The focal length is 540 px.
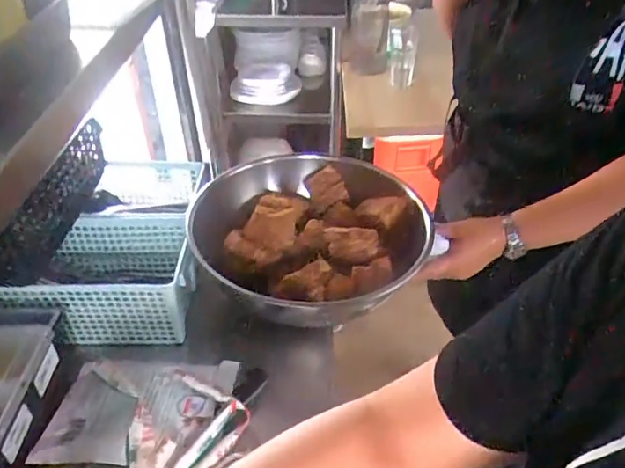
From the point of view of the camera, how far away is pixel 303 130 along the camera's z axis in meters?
1.92

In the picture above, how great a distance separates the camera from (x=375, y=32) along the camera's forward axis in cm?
159.4

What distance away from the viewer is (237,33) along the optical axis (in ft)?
5.61

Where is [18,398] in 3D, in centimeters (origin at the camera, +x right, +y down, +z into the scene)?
(-29.1, 16.3, 53.1)

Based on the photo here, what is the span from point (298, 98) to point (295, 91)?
0.091ft

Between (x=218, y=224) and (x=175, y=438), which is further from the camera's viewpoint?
(x=218, y=224)

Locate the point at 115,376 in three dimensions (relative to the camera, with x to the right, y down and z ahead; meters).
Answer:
(-0.222, 0.160, 0.604)

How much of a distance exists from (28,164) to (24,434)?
0.30 meters

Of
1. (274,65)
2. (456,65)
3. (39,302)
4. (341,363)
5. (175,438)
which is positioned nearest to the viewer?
(175,438)

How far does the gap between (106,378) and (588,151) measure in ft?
2.23

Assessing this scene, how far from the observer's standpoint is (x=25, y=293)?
609mm

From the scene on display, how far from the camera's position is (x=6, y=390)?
20.80 inches

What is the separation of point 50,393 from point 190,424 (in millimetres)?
155

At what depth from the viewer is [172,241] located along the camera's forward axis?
0.72m

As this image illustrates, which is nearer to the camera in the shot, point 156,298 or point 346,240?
point 156,298

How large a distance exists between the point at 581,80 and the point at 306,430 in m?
0.58

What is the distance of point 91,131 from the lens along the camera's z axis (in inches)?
28.44

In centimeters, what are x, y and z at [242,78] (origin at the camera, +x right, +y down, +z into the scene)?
(-24.8, -55.1, 190.2)

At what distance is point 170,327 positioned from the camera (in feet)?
2.16

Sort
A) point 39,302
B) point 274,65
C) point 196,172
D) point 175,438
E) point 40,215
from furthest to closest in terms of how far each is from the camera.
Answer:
point 274,65, point 196,172, point 40,215, point 39,302, point 175,438

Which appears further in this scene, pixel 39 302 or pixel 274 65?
pixel 274 65

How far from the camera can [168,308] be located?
633 mm

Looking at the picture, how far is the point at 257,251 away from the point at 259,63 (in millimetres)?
1283
